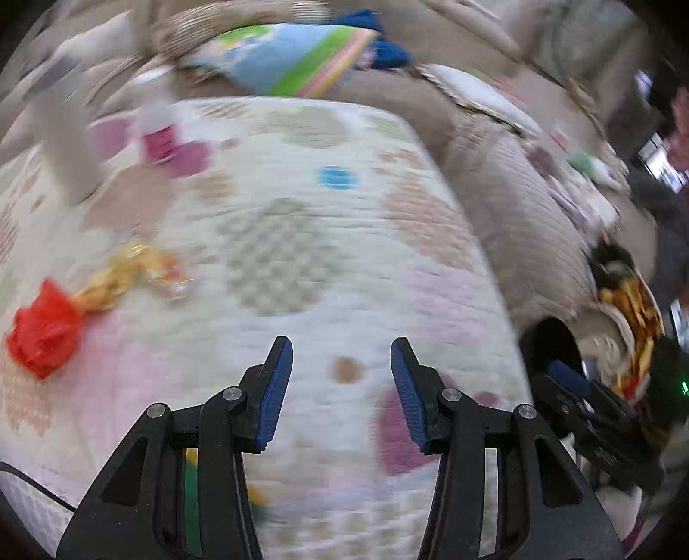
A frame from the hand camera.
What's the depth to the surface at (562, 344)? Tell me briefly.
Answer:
About 33.5 cm.
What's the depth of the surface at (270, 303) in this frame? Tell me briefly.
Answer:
Depth: 19.9 cm.
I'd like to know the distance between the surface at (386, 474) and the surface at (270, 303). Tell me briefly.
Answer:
Approximately 16.2 cm.
